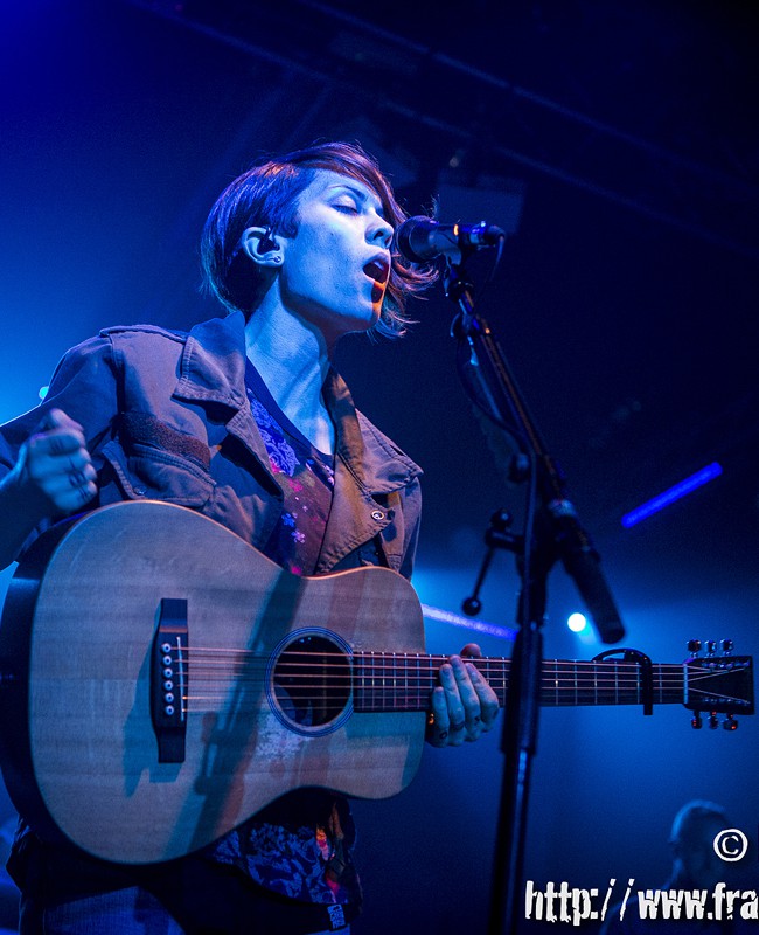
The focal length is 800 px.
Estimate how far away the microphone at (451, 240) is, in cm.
211.3
